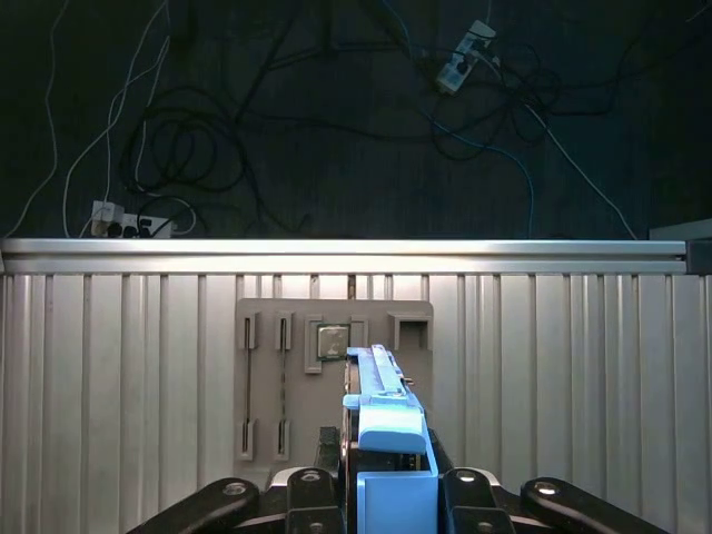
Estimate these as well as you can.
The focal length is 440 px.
Point (367,144) has a depth from the camera of 1.3 metres.
The distance of point (611,455) from point (142,277) is about 0.5 metres.
The direct distance between point (391,161) and point (641,63) works out to 0.8 metres.
